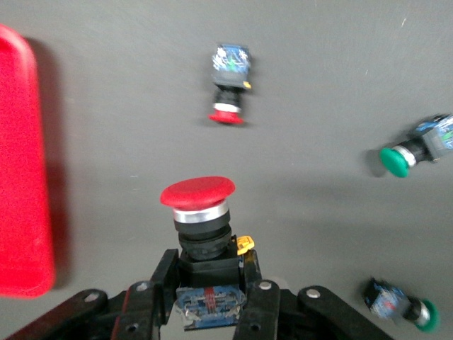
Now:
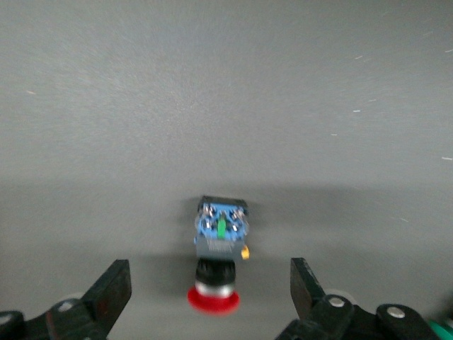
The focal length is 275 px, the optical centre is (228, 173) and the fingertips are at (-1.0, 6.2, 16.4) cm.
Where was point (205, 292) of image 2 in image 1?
[221, 109]
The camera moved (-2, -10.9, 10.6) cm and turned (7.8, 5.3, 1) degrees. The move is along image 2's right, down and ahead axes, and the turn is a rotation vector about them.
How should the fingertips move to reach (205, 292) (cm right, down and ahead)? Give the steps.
In image 1: (221, 109)
Lens distortion: small
Corrected for the turn = (221, 109) rotated by (-7.8, -5.3, -1) degrees = (195, 148)
Shift in y = 148 - 292 = -144 px
Pixels from centre = 148 - 173 = -25 px
Depth = (focal length * move down - pixels from centre * move ahead) / shift = (275 * (-10.9) - (-25) * 10.6) / (-144) = (-2997.5 - (-265)) / (-144) = -2732.5 / (-144) = 19.0 cm
Right of the camera = (x - centre x) * depth / focal length = (205 - 228) * 19.0 / 275 = -1.6 cm
Down from the camera = (y - centre y) * depth / focal length = (292 - 173) * 19.0 / 275 = 8.2 cm
Offset = (right, down, depth) - fingertips = (-1.6, 8.2, 19.0) - (-1.0, 6.2, 16.4) = (-0.6, 2.0, 2.6) cm
Between the fingers? no
